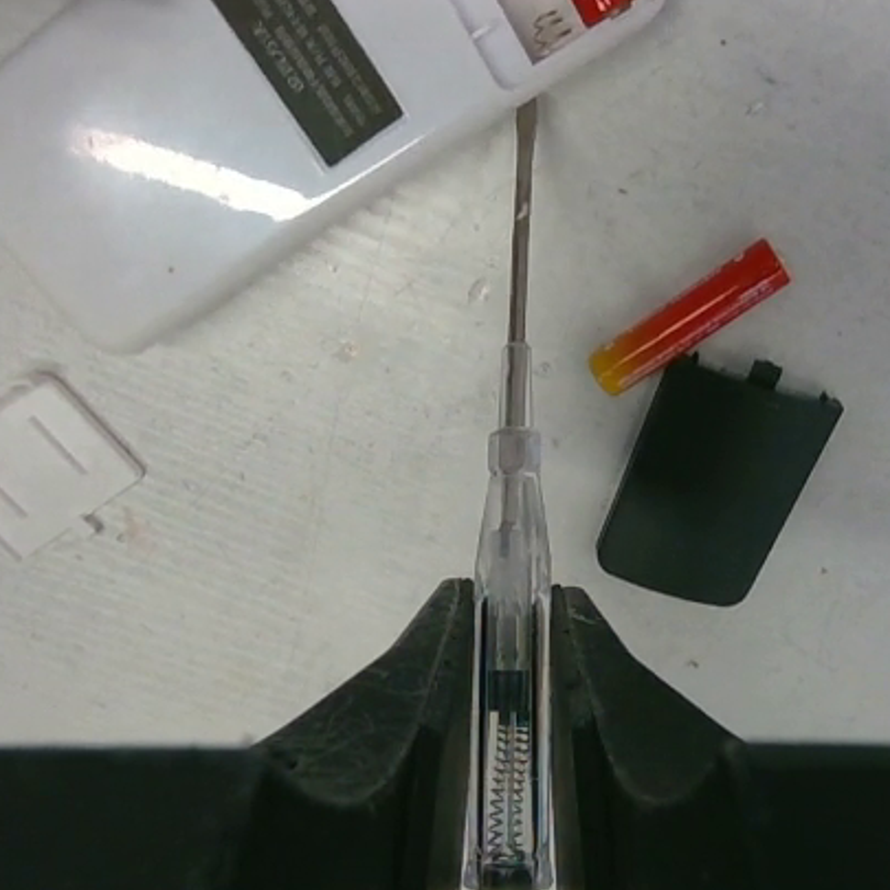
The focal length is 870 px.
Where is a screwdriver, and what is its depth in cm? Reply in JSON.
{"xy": [510, 787], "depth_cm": 12.0}
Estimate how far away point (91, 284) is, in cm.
18.6
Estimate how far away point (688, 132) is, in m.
0.163
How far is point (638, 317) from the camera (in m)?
0.181
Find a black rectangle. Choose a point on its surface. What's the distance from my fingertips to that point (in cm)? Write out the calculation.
Where the fingertips would meet: pixel (510, 603), depth ≈ 14.9 cm
Black rectangle: pixel (280, 12), depth ≈ 14.2 cm
Ahead = object depth - fingertip depth = 14.2 - 14.9 = -0.7 cm
Right of the fingertips ≈ -3.8 cm
Down from the fingertips ≈ -9.8 cm
Straight-line distance = √(ahead² + right² + down²) = √((-0.7)² + (-3.8)² + (-9.8)²) = 10.5 cm
